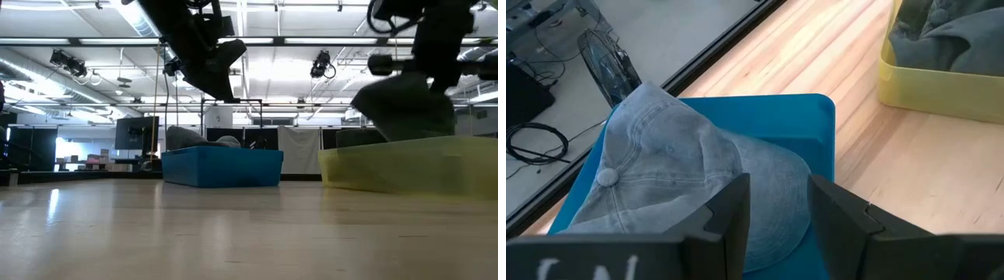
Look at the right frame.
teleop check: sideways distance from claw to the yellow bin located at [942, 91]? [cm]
It's 16.5 centimetres right.
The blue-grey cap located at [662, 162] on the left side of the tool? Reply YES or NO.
YES.
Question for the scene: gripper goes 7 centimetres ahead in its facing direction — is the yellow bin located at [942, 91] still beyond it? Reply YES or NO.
YES.
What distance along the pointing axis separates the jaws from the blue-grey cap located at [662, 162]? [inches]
4.4 inches more.
